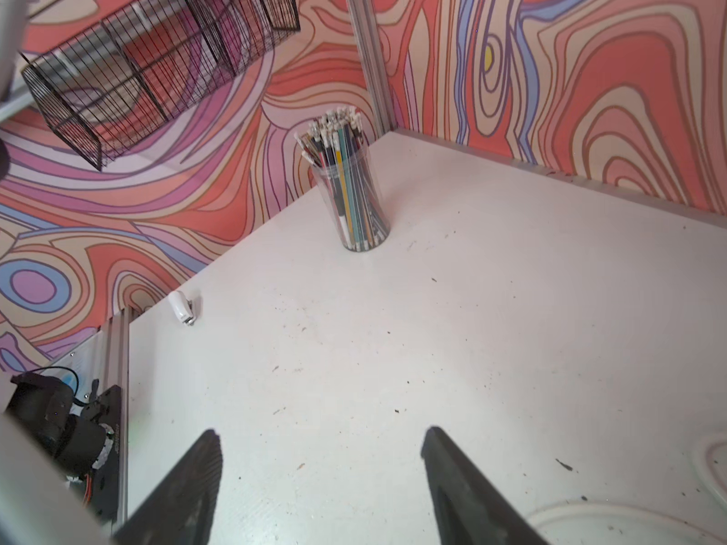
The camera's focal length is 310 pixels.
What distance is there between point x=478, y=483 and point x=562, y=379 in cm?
29.0 cm
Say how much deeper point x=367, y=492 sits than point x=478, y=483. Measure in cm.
21.6 cm
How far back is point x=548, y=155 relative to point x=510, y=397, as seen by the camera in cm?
20.0 cm
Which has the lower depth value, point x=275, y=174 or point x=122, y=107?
point x=122, y=107
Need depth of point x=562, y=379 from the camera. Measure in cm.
31.5 cm
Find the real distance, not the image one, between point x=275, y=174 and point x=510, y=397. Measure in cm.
58.6 cm
